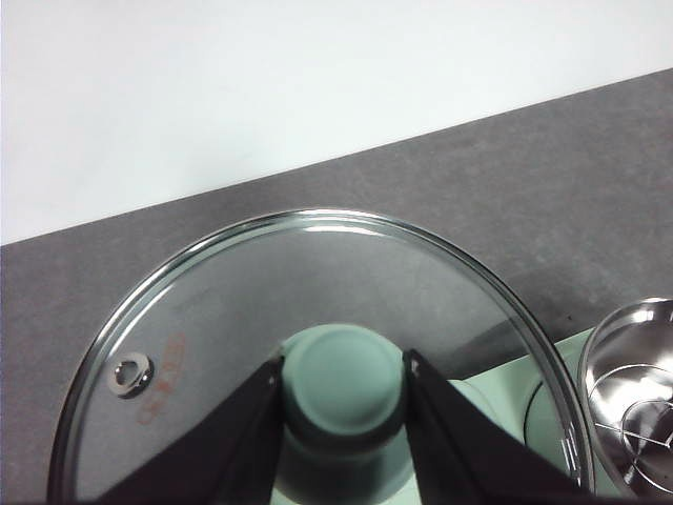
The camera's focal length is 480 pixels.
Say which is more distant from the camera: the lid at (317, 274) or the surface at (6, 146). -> The surface at (6, 146), it's more distant.
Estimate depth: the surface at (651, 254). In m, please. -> 0.515 metres.
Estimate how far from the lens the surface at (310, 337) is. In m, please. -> 0.113 metres from the camera.
